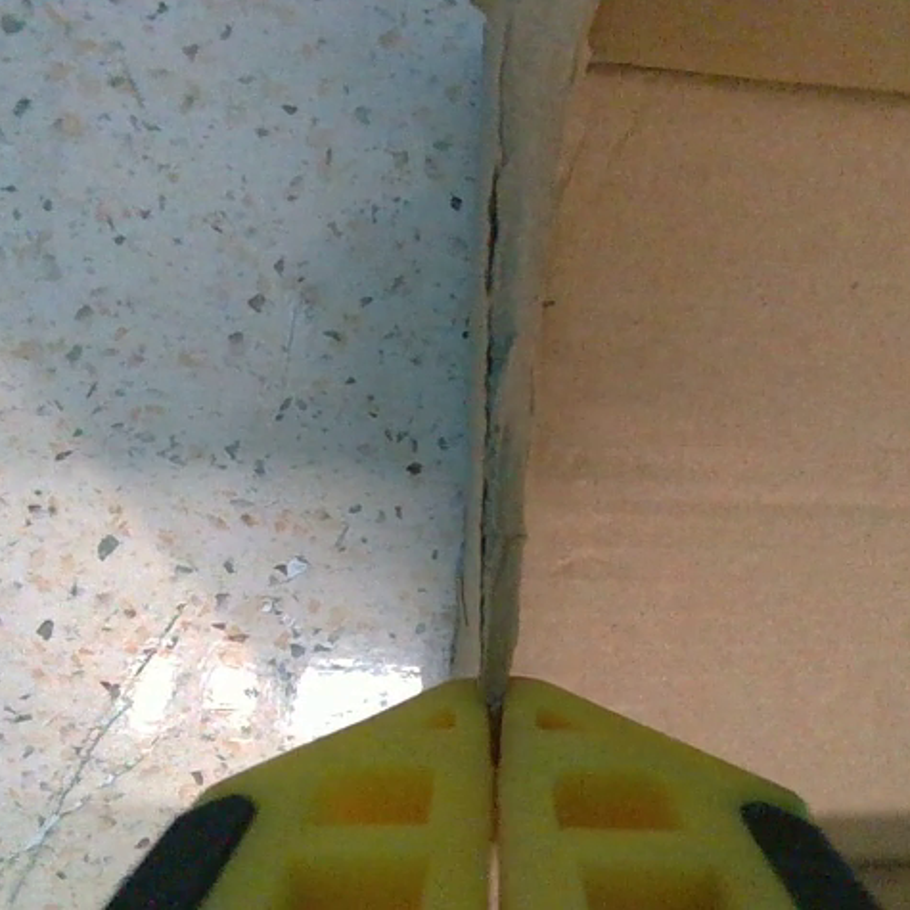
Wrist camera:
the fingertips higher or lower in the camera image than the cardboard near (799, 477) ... Lower
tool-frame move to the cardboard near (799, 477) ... Right by 0.06 metres, up by 0.00 metres and forward by 0.06 metres
